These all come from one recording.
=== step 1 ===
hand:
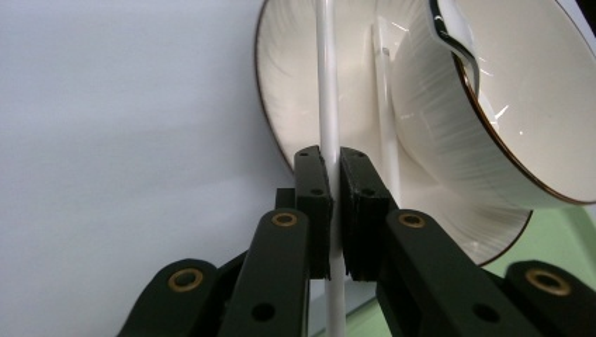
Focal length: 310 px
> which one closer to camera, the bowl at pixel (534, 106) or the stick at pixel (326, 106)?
The stick.
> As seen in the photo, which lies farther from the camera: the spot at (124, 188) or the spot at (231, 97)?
The spot at (231, 97).
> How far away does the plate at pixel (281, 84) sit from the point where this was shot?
14.9 centimetres.
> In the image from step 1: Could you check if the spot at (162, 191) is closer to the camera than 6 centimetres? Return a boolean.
False
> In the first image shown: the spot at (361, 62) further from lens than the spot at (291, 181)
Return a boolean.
True
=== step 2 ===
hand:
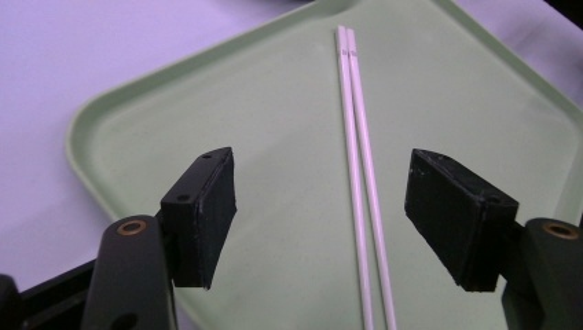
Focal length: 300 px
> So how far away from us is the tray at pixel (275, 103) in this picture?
20.2 centimetres.
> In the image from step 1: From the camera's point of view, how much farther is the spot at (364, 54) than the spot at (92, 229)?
6.5 centimetres.
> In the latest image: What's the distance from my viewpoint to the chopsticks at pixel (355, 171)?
19.5 centimetres.
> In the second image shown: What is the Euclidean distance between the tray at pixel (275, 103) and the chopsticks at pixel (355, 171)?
7.0 centimetres.
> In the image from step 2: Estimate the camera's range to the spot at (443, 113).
25.2 centimetres.
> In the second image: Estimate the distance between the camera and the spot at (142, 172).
15.5 centimetres.
